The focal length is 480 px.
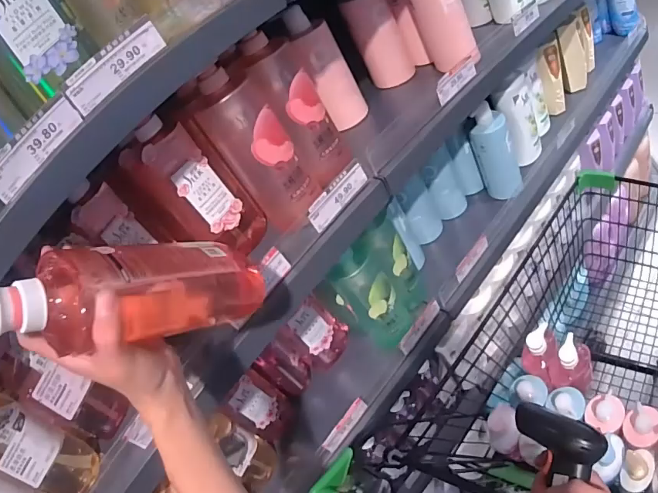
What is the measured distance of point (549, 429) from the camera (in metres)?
0.393

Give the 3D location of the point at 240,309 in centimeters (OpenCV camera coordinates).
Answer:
(-8.3, 5.7, 43.5)

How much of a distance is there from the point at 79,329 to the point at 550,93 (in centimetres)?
105.9

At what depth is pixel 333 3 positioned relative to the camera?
2.288ft

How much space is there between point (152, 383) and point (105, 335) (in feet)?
0.193

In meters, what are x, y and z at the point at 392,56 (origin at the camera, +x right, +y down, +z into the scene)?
(0.100, -0.329, 0.764)

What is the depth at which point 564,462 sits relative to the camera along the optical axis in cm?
37.3

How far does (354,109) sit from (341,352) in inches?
17.56

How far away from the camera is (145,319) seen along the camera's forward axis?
1.218 feet

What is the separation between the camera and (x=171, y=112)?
535 mm

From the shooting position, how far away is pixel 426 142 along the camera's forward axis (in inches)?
26.15

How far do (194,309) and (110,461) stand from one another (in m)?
0.274

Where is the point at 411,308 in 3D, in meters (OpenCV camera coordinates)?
(0.156, 0.116, 0.879)

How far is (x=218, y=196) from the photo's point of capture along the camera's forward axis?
58.3 cm

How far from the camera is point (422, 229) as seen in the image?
0.925 m

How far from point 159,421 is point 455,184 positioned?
0.766 metres

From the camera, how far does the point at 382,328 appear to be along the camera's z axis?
77.6cm
